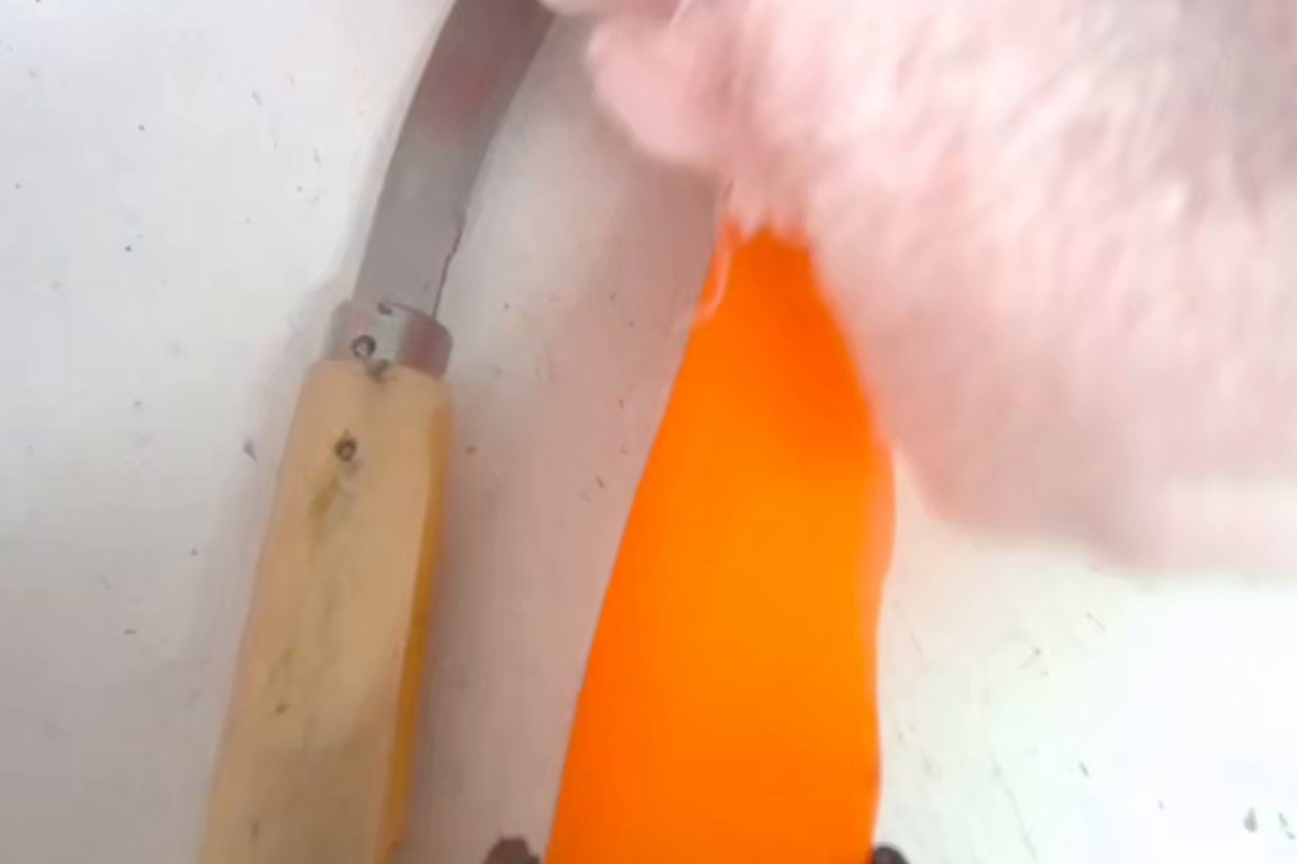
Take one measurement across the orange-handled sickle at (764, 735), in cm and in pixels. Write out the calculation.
Real span ≈ 2.7 cm
Opposite edges: (573, 732), (877, 738)
Span in pixels = sqrt((877 - 573)^2 + (738 - 732)^2) = 304 px
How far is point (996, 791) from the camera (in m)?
0.132
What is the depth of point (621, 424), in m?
0.143
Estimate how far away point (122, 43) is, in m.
0.158
